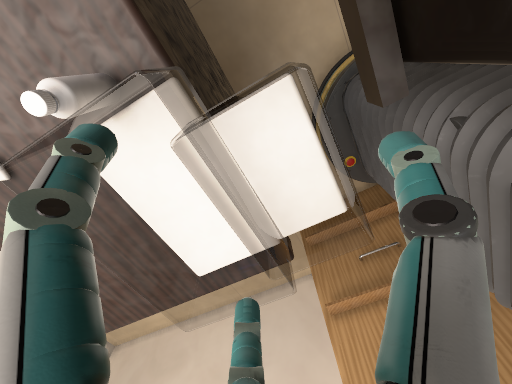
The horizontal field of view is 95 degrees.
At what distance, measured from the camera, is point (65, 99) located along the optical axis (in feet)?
0.813

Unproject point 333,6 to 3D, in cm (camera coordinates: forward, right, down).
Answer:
(92.0, 30.3, -72.6)

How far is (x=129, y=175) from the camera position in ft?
1.259

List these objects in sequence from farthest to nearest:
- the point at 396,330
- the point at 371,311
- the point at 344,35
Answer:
1. the point at 344,35
2. the point at 371,311
3. the point at 396,330

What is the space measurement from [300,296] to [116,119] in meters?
1.541

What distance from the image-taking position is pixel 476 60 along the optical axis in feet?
0.785

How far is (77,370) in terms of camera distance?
0.042 m

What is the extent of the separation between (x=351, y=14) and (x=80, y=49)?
37.4 cm

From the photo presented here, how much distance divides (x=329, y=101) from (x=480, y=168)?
0.593m

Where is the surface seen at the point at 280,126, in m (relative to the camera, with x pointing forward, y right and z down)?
(0.349, 0.036, -0.097)

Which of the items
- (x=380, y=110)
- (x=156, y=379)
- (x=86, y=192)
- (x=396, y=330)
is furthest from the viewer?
(x=156, y=379)

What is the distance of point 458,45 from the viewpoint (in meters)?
0.250

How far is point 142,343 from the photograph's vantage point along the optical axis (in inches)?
76.10

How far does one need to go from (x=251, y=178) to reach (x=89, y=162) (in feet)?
1.014

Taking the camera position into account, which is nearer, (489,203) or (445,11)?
(445,11)

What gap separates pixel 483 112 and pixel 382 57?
0.174 metres

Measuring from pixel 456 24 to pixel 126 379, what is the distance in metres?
2.437

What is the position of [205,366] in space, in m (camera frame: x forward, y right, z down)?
(1.502, -0.322, 1.114)

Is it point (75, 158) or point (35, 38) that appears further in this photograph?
point (35, 38)

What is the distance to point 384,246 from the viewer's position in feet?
3.139

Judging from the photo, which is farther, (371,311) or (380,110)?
(371,311)

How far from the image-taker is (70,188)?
7.2 centimetres

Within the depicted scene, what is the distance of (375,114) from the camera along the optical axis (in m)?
0.636
